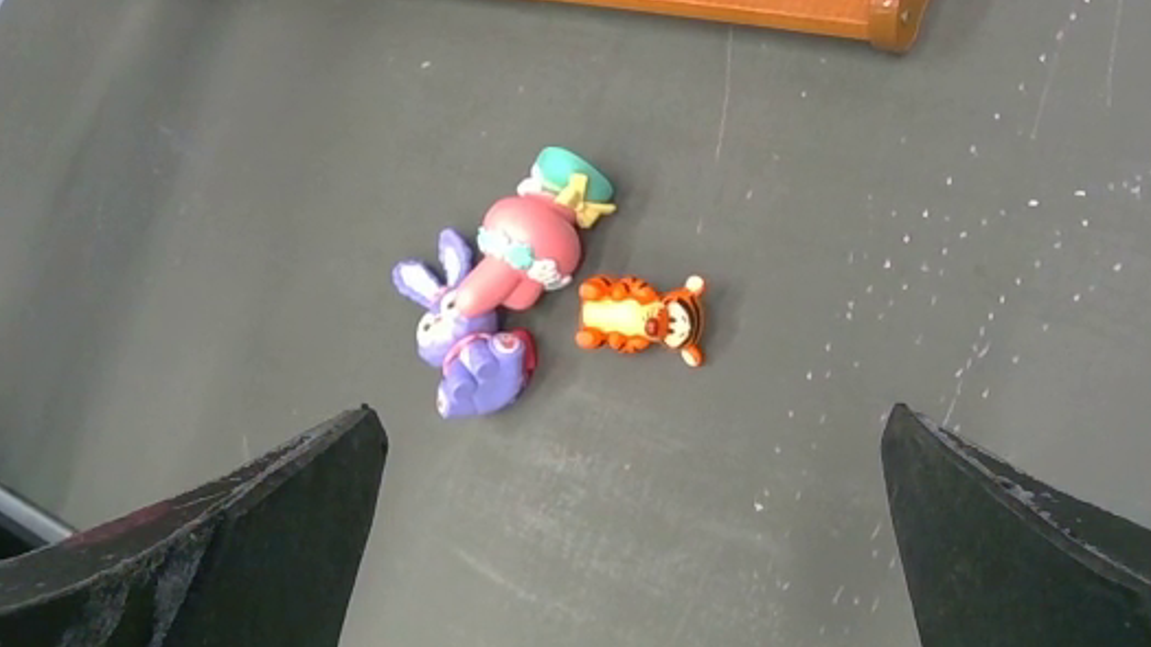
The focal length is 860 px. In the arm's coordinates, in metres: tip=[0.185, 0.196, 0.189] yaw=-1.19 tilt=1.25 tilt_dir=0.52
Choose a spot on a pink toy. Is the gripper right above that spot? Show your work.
Pink toy: at (529, 240)
Spot straight below the gripper: (827, 528)
Offset right in the image: about -0.101 m
Offset up in the image: about 0.111 m
Image right, in the arm's axes = (cos(yaw), sin(yaw)) = (cos(-1.19), sin(-1.19)) = (0.372, -0.928)
Image up, in the arm's axes = (-sin(yaw), cos(yaw)) = (0.928, 0.372)
Move = offset right * image right + offset up * image up = -0.101 * (0.372, -0.928) + 0.111 * (0.928, 0.372) = (0.065, 0.135) m
New position = tip + move = (0.185, 0.196) + (0.065, 0.135) = (0.250, 0.331) m
Distance to move = sqrt(0.065^2 + 0.135^2) = 0.150 m
Lined up (within 0.02 m)? 0.150 >= 0.02, so no
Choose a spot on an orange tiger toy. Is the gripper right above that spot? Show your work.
Orange tiger toy: at (625, 314)
Spot straight below the gripper: (827, 528)
Offset right in the image: about -0.067 m
Offset up in the image: about 0.081 m
Image right, in the arm's axes = (cos(yaw), sin(yaw)) = (cos(-1.19), sin(-1.19)) = (0.372, -0.928)
Image up, in the arm's axes = (-sin(yaw), cos(yaw)) = (0.928, 0.372)
Move = offset right * image right + offset up * image up = -0.067 * (0.372, -0.928) + 0.081 * (0.928, 0.372) = (0.050, 0.092) m
New position = tip + move = (0.185, 0.196) + (0.050, 0.092) = (0.235, 0.288) m
Distance to move = sqrt(0.050^2 + 0.092^2) = 0.105 m
Lined up (within 0.02 m)? 0.105 >= 0.02, so no
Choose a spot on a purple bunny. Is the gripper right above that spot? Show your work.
Purple bunny: at (485, 365)
Spot straight below the gripper: (827, 528)
Offset right in the image: about -0.122 m
Offset up in the image: about 0.064 m
Image right, in the arm's axes = (cos(yaw), sin(yaw)) = (cos(-1.19), sin(-1.19)) = (0.372, -0.928)
Image up, in the arm's axes = (-sin(yaw), cos(yaw)) = (0.928, 0.372)
Move = offset right * image right + offset up * image up = -0.122 * (0.372, -0.928) + 0.064 * (0.928, 0.372) = (0.014, 0.137) m
New position = tip + move = (0.185, 0.196) + (0.014, 0.137) = (0.199, 0.333) m
Distance to move = sqrt(0.014^2 + 0.137^2) = 0.138 m
Lined up (within 0.02 m)? 0.138 >= 0.02, so no
